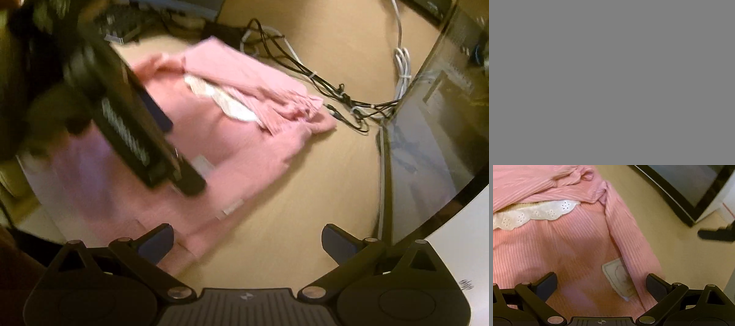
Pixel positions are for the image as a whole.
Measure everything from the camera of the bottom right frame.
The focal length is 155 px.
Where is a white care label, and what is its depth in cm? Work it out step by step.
Position in the image: (619, 277)
Edge pixels: (610, 261), (628, 301)
Size in pixels = sqrt((628 - 610)^2 + (301 - 261)^2) = 44 px
Real size: about 4.9 cm
Distance = focal length * real size / size in pixels = 155 * 4.9 / 44 = 17.3 cm
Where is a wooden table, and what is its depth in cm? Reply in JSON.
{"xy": [679, 250], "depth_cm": 24.1}
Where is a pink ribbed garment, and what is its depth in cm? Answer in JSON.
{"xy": [550, 241], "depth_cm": 16.6}
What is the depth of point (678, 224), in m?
0.282
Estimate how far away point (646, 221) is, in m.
0.257
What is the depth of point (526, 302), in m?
0.072
